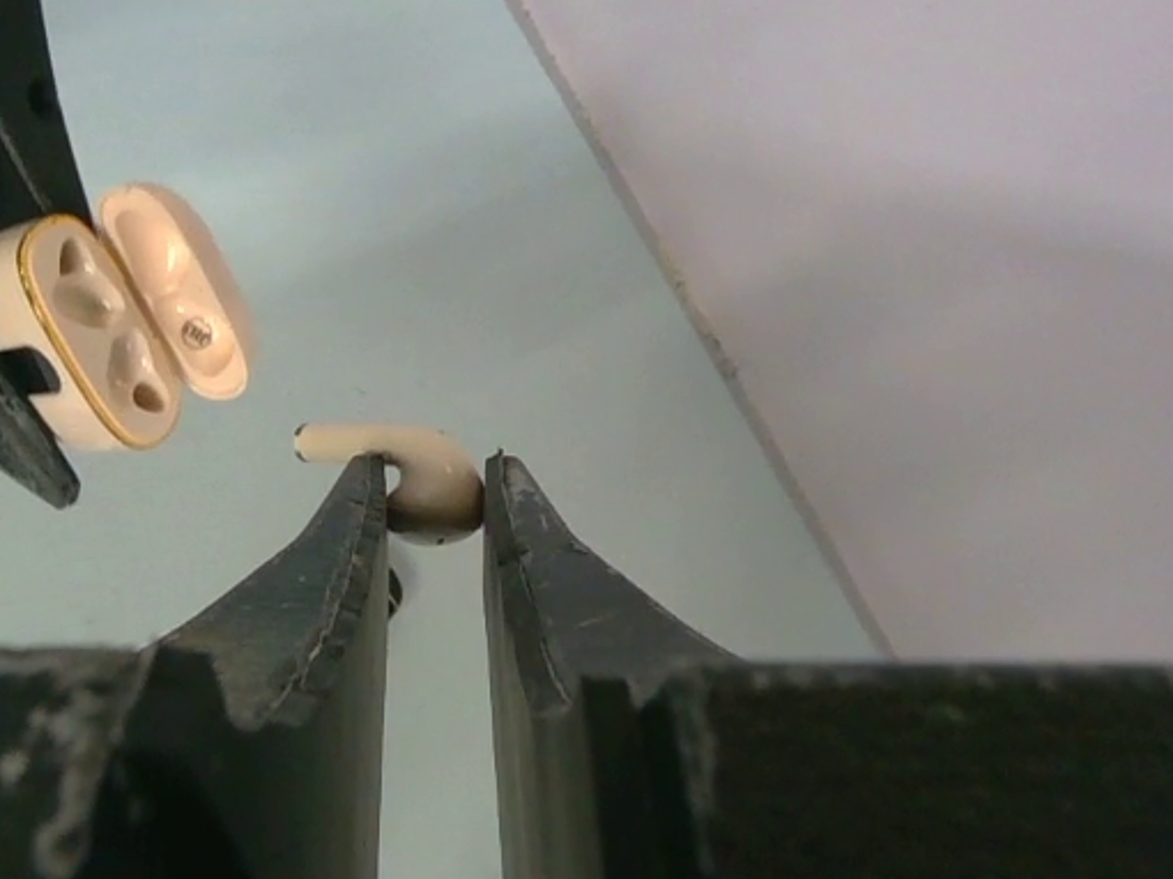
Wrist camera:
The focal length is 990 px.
shallower of the cream-white earbud located at 438,493 and the beige charging case:
The cream-white earbud
true distance the cream-white earbud located at 438,493 to the beige charging case located at 113,295:
10.4 cm
width of the beige charging case:
4.1 cm
